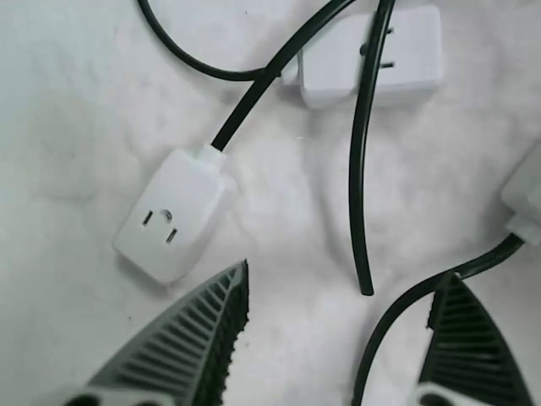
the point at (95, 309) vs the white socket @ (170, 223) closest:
the white socket @ (170, 223)
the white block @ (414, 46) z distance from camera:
11 cm
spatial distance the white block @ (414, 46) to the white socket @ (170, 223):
9 cm
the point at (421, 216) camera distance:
13 cm
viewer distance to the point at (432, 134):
13 cm
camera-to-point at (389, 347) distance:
14 cm
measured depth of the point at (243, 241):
14 cm
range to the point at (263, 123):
14 cm
